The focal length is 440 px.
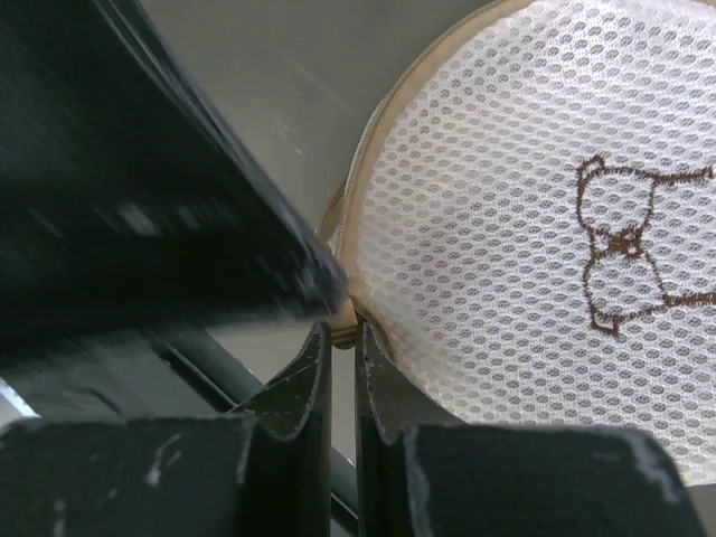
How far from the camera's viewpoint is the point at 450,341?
15.8 cm

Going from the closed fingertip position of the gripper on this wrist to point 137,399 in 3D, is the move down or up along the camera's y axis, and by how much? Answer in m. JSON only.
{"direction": "down", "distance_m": 0.078}

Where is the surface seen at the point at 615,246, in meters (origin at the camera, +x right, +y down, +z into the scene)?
(0.092, -0.009, 0.155)

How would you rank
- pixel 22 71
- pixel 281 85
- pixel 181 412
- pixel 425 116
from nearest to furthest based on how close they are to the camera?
pixel 22 71 → pixel 425 116 → pixel 281 85 → pixel 181 412

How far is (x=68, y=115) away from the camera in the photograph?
0.220 ft

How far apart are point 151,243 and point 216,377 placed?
270mm

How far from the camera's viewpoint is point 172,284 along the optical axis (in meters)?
0.09

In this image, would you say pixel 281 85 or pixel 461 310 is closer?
pixel 461 310

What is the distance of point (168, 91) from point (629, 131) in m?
0.15

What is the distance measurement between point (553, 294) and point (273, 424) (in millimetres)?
122

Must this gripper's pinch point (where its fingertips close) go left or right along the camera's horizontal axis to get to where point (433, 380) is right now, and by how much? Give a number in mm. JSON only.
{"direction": "right", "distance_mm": 31}

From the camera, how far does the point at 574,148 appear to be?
152 mm

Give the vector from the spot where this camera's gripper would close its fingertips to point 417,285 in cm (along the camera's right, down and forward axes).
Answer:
(2.5, -1.5, 0.4)

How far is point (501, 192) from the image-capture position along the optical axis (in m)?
0.15

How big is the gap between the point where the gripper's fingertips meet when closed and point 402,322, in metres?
0.02

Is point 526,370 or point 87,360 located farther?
point 87,360

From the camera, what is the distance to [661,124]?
0.491 ft

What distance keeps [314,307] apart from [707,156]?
146mm

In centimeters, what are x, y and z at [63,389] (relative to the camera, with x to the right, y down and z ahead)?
(-23.4, 9.3, 34.4)

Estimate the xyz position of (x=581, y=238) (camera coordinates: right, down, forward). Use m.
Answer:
(0.080, -0.012, 0.155)

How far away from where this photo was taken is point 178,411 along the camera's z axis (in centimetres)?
32.7

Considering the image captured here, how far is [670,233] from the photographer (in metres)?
0.15

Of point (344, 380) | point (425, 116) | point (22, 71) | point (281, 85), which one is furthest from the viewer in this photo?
point (281, 85)

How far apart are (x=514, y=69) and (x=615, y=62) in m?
0.04

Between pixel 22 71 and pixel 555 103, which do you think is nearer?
pixel 22 71

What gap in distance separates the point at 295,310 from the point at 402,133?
77 mm

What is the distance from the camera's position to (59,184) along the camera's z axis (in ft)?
0.23
